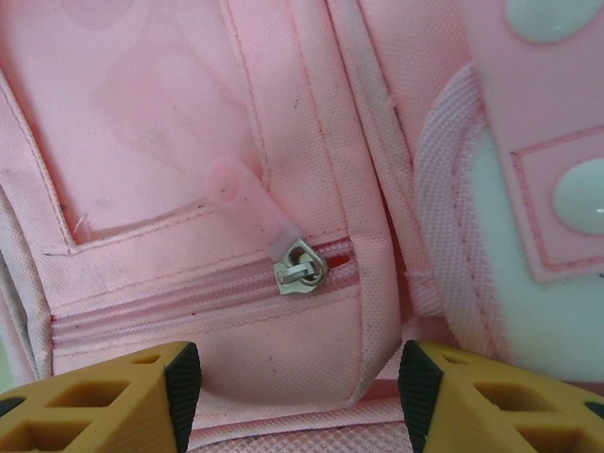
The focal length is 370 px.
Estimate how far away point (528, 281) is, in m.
0.070
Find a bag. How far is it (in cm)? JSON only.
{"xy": [190, 139], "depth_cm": 10.4}
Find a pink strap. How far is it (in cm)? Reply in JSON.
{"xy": [542, 89], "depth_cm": 6.1}
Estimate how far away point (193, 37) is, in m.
0.100
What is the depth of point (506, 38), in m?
0.061
